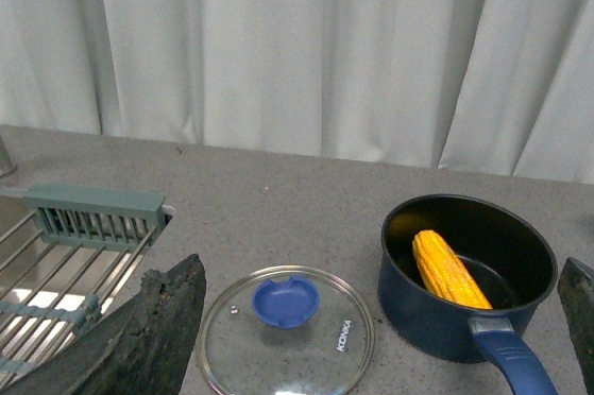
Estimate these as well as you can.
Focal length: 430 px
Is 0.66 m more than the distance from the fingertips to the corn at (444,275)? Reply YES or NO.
YES
